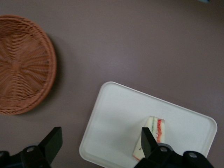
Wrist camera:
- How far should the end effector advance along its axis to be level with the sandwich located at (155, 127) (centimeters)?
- 22.3 cm along the approach axis.
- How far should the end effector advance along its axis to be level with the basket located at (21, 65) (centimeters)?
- 28.8 cm along the approach axis.
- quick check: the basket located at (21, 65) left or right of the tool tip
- I'd say left.
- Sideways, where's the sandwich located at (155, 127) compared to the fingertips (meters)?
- Looks like 0.141 m to the right.
